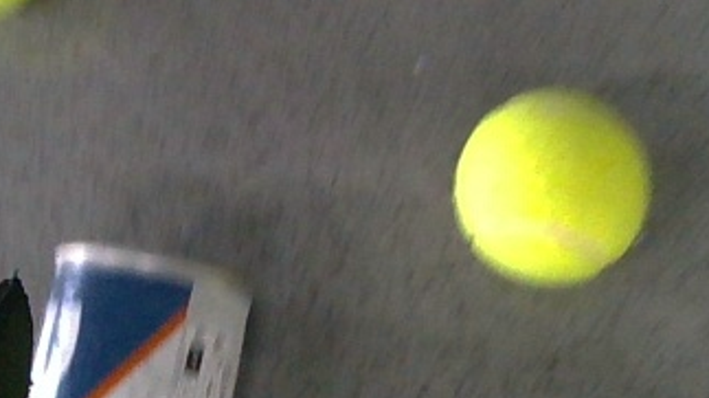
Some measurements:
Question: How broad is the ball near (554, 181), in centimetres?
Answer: 6.7 centimetres

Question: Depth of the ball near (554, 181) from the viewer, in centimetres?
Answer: 29.0 centimetres

